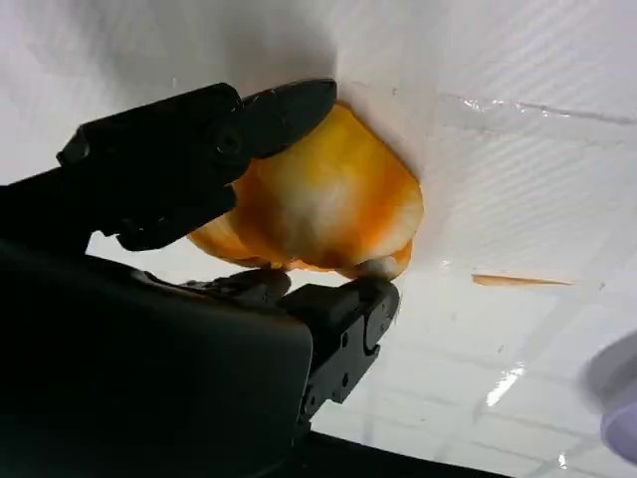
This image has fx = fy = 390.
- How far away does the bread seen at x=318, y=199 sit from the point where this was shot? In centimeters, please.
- The bread seen at x=318, y=199 sits about 13.7 cm away.
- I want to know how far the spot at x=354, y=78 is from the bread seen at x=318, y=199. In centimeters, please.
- approx 4.6 cm
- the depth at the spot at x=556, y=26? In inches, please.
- Its depth is about 4.4 in.
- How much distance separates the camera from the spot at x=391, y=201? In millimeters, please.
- 146 mm or so.
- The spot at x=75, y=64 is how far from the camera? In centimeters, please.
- Around 17.3 cm.
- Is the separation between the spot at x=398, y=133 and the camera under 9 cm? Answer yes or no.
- no
